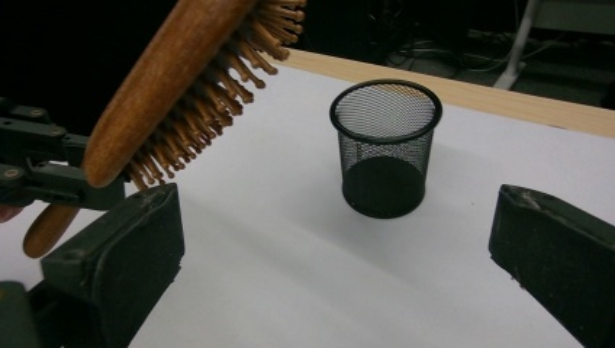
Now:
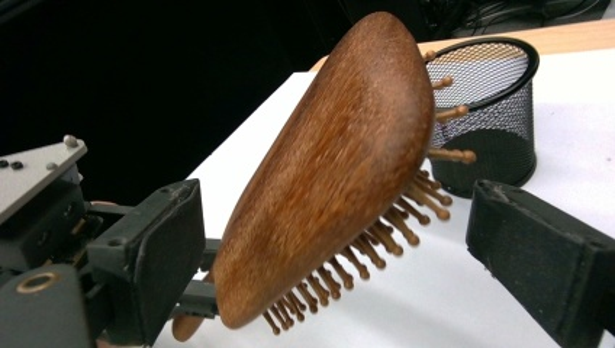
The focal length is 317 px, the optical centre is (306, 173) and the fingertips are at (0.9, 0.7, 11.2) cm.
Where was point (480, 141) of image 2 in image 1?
[386, 166]
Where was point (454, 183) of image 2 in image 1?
[357, 200]
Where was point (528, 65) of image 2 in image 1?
[433, 117]
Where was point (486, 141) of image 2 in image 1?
[390, 167]
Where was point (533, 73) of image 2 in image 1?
[434, 125]
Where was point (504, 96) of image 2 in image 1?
[410, 138]
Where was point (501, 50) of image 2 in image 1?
[417, 95]
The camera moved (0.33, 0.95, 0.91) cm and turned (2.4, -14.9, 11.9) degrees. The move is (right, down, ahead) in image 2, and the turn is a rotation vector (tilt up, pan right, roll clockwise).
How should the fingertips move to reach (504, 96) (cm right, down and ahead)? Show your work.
Same point in image 1: (410, 138)
Lens distortion: small
Corrected for the turn = (410, 138) rotated by (-2.4, 14.9, -11.9) degrees = (501, 115)
Parallax in y = 115 - 96 = 19 px
Pixels from centre = 115 - 173 = -58 px
Depth = (focal length * move down - pixels from centre * move ahead) / parallax = (317 * 0.95 - (-58) * 0.91) / 19 = (301.15 - (-52.78)) / 19 = 353.93 / 19 = 18.6 cm
Right of the camera = (x - centre x) * depth / focal length = (504 - 306) * 18.6 / 317 = 11.6 cm
Down from the camera = (y - centre y) * depth / focal length = (96 - 173) * 18.6 / 317 = -4.5 cm
From the fingertips = (right, down, depth) - fingertips = (11.6, -4.5, 18.6) - (0.9, 0.7, 11.2) = (10.7, -5.2, 7.4) cm
Is that point where the fingertips would close? no
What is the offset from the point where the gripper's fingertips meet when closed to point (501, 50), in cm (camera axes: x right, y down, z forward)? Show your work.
Same point in image 1: (417, 95)
Lens distortion: small, but there's too little parallax to triangulate reliably
Estimated depth: about 23.2 cm
Right of the camera: about 14.4 cm
Down from the camera: about -9.2 cm
From the fingertips = (right, down, depth) - fingertips = (14.4, -9.2, 23.2) - (0.9, 0.7, 11.2) = (13.5, -9.9, 12.0) cm
Is that point where the fingertips would close? no
